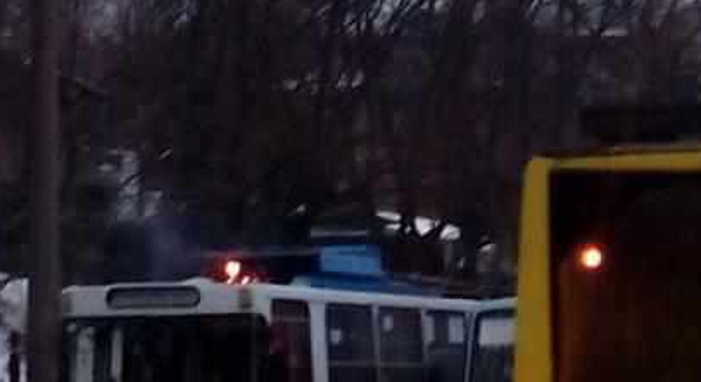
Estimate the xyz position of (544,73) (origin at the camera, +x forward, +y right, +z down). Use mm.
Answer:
(44260, 3348, -2025)

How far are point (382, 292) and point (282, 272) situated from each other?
4.02 ft

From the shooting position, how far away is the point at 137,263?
1654 inches

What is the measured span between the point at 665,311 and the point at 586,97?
113 feet

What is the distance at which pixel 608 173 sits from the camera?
10.8 metres

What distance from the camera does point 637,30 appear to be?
44.7 meters

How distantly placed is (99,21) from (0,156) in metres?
3.05

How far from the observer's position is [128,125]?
43029 mm

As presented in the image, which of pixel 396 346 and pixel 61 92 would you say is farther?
pixel 61 92

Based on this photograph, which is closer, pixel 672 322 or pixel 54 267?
pixel 672 322

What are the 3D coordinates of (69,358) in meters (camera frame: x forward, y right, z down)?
(23.93, -2.62, 1.57)

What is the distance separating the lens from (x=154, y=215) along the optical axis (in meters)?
42.8

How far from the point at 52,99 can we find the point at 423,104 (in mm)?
17204

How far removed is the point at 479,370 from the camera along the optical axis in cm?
2216

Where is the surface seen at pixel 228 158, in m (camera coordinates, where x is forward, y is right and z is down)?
(42.15, -2.00, -0.54)

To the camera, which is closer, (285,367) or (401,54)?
(285,367)

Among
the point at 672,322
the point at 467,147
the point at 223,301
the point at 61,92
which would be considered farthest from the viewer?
the point at 467,147

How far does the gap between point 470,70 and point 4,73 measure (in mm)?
8424

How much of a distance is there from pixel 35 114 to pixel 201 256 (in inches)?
532

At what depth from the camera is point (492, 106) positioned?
146 feet

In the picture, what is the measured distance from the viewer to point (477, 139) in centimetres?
4481

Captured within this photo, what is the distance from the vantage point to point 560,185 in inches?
428

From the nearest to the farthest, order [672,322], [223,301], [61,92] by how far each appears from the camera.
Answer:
[672,322], [223,301], [61,92]
